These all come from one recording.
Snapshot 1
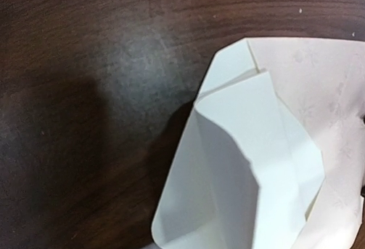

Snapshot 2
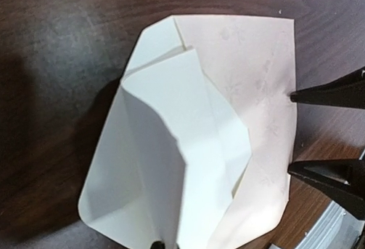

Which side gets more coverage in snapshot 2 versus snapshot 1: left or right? right
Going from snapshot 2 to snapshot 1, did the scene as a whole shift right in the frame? yes
